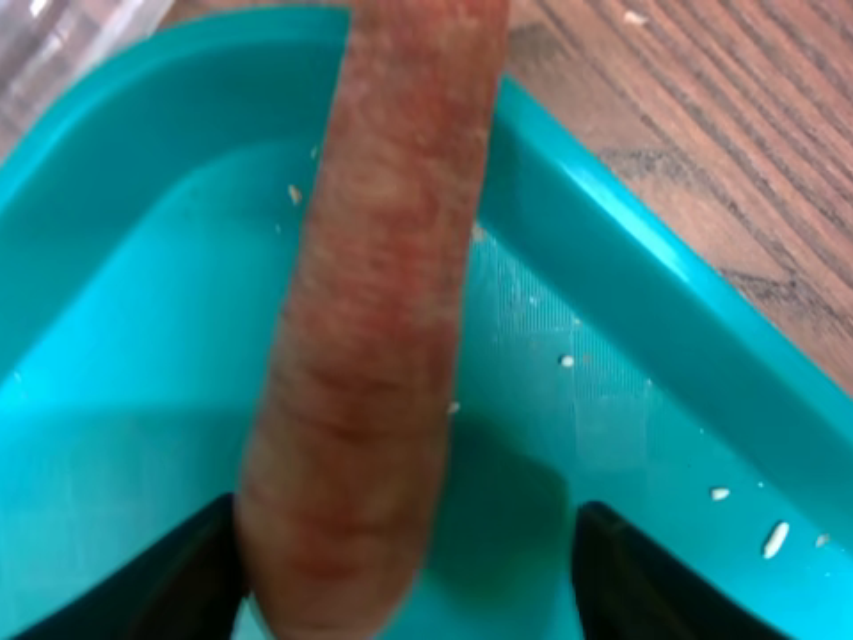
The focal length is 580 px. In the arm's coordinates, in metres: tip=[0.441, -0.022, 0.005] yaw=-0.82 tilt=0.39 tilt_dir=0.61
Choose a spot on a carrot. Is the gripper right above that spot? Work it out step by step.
Carrot: pixel (347, 450)
Going straight down, the gripper lands at: (408, 526)
Offset right in the image ≈ -0.009 m
Offset up in the image ≈ 0.017 m
Image right, in the arm's axes = (cos(yaw), sin(yaw)) = (cos(-0.82), sin(-0.82)) = (0.682, -0.731)
Image up, in the arm's axes = (-sin(yaw), cos(yaw)) = (0.731, 0.682)
Move = offset right · image right + offset up · image up = -0.009 · (0.682, -0.731) + 0.017 · (0.731, 0.682) = (0.006, 0.018) m
Goal = tip + move = (0.441, -0.022) + (0.006, 0.018) = (0.447, -0.004) m
Distance to move = √(0.006² + 0.018²) = 0.019 m
Lined up (within 0.02 m)? 0.019 < 0.02, so yes
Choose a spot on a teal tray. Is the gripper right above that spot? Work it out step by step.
Teal tray: pixel (54, 367)
Going straight down, the gripper lands at: (408, 526)
Offset right in the image ≈ -0.060 m
Offset up in the image ≈ 0.026 m
Image right, in the arm's axes = (cos(yaw), sin(yaw)) = (cos(-0.82), sin(-0.82)) = (0.682, -0.731)
Image up, in the arm's axes = (-sin(yaw), cos(yaw)) = (0.731, 0.682)
Move = offset right · image right + offset up · image up = -0.060 · (0.682, -0.731) + 0.026 · (0.731, 0.682) = (-0.022, 0.062) m
Goal = tip + move = (0.441, -0.022) + (-0.022, 0.062) = (0.419, 0.040) m
Distance to move = √((-0.022)² + 0.062²) = 0.066 m
Lined up (within 0.02 m)? 0.066 ≥ 0.02, so no
